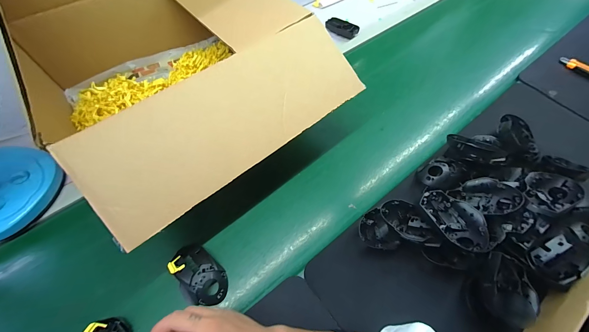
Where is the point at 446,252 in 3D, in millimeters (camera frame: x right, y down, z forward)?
(283, 160, 466)

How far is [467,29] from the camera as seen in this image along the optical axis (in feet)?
2.994

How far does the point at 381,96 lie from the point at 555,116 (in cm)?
46.9

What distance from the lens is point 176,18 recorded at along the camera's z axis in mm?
665

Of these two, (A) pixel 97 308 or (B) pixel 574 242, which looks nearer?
(B) pixel 574 242

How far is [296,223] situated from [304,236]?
0.099 ft

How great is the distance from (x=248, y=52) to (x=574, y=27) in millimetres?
1139

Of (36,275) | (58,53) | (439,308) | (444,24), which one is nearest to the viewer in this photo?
(439,308)

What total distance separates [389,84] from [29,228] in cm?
88.7

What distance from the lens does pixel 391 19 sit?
0.870m

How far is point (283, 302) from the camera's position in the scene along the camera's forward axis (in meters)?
0.429

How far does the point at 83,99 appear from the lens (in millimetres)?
556

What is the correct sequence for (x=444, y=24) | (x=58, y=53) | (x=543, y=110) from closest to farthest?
(x=58, y=53) → (x=543, y=110) → (x=444, y=24)

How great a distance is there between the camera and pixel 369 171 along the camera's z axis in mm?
572

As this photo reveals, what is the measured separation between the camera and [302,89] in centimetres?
45.8

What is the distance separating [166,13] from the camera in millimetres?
642

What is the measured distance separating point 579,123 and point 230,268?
3.032 ft

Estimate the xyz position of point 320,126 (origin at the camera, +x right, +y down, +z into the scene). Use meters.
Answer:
(0.061, -0.094, 0.600)

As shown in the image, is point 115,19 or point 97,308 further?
point 115,19

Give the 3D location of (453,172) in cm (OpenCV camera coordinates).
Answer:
(31.5, 1.3, 49.7)

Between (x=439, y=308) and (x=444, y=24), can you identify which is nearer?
(x=439, y=308)

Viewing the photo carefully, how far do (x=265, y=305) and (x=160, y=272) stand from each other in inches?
7.82

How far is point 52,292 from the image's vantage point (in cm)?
45.1
